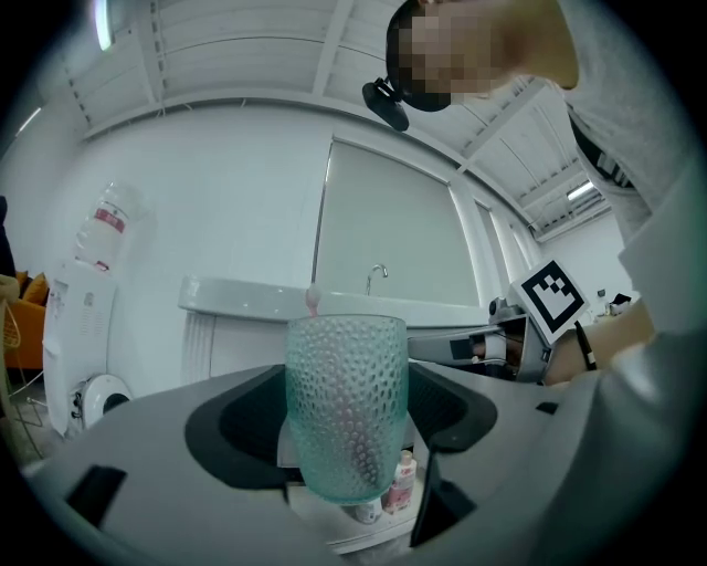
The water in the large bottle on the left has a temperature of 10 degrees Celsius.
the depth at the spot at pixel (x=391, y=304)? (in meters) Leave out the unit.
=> 0.273
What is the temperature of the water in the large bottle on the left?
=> The temperature of the water is 10 degrees Celsius.
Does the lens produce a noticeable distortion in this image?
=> Yes, the image exhibits strong fisheye distortion with dark, rounded corners.
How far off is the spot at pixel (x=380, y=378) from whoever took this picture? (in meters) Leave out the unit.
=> 0.065
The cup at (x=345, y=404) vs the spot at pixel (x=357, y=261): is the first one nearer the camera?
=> Yes.
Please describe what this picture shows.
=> The picture shows a wide-angle view of a textured, translucent teal cup between the jaws of a gripper in a white room, with a curved faucet behind it and a person whose face is pixelated at the upper right.
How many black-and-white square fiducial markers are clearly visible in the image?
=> One black-and-white square fiducial marker is clearly visible.
